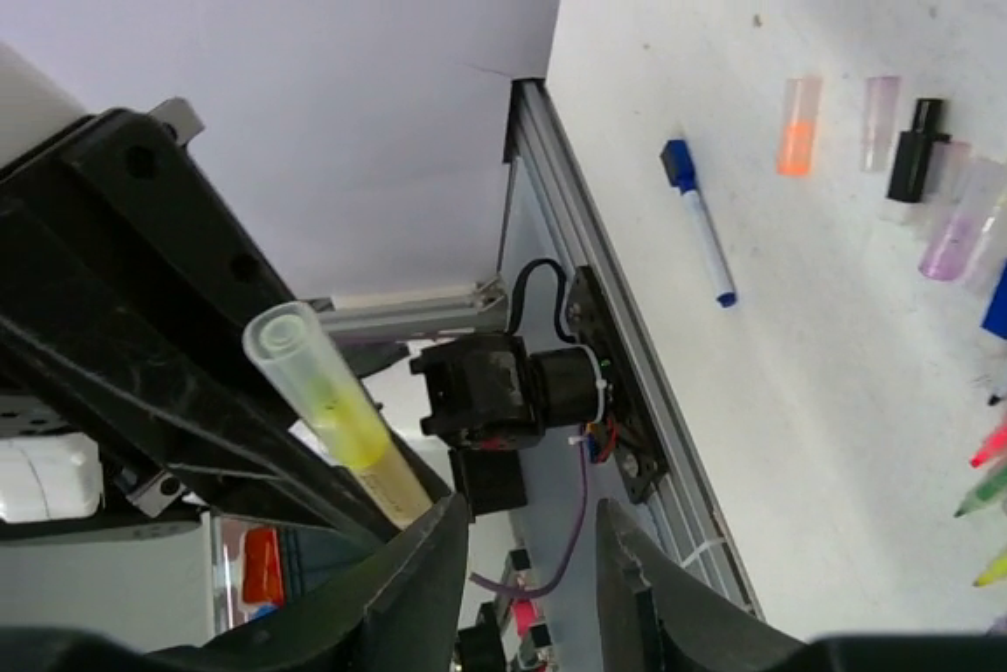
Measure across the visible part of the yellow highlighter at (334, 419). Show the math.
True size ~ 1.2 cm
Endpoints: (316, 433), (366, 395)
Apparent size = sqrt((366 - 316)**2 + (433 - 395)**2) = 63 px
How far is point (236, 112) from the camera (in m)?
0.60
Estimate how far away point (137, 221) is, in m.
0.16
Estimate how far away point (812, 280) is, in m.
0.31
